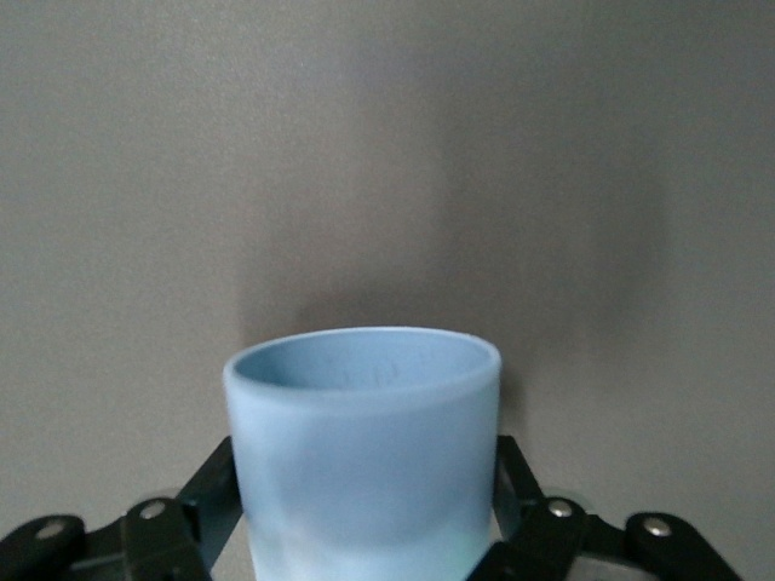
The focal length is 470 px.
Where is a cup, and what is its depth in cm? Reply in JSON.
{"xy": [365, 429], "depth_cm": 10.3}
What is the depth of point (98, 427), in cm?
17.9
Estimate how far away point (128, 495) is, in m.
0.179
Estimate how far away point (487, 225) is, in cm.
17.6
